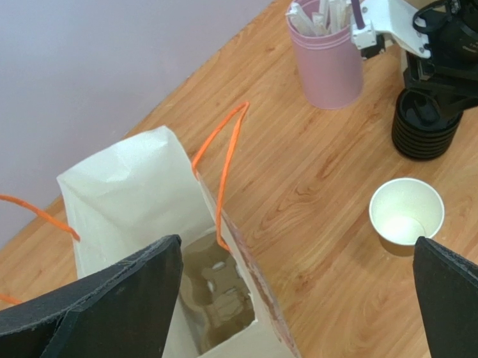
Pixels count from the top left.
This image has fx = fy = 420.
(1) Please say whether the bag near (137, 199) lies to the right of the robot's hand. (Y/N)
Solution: N
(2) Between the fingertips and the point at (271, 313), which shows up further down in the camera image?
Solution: the point at (271, 313)
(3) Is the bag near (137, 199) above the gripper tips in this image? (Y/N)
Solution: Y
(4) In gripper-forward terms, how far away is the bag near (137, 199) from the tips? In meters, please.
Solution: about 0.202 m
